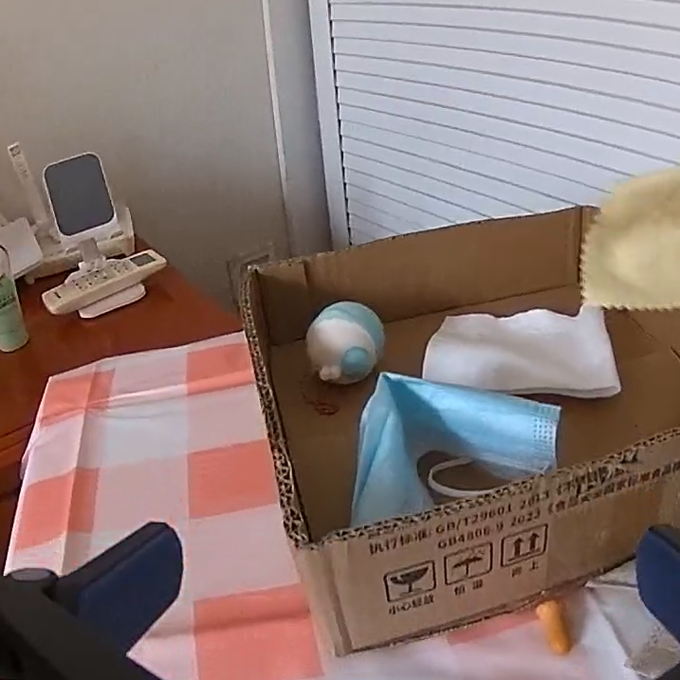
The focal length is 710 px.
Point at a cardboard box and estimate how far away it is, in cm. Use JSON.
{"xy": [570, 534], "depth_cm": 27.7}
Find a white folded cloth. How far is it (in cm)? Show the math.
Location: (523, 353)
Opposite edges: (425, 353), (613, 353)
Apparent size = 613 - 425 = 188 px
Real size ~ 10.8 cm
Depth = focal length * real size / apparent size = 710 * 10.8 / 188 = 40.8 cm
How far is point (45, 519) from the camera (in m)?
0.35
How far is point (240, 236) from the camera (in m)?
1.04
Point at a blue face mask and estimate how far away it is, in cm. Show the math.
Location: (445, 439)
Opposite edges: (356, 448), (554, 465)
Apparent size = sqrt((554 - 356)**2 + (465 - 448)**2) = 199 px
Real size ~ 8.9 cm
Depth = focal length * real size / apparent size = 710 * 8.9 / 199 = 31.8 cm
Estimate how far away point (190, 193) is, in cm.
95.8
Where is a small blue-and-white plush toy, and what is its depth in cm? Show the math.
Location: (346, 340)
Opposite edges: (345, 302), (345, 384)
Apparent size = 384 - 302 = 82 px
Real size ~ 4.7 cm
Depth = focal length * real size / apparent size = 710 * 4.7 / 82 = 40.7 cm
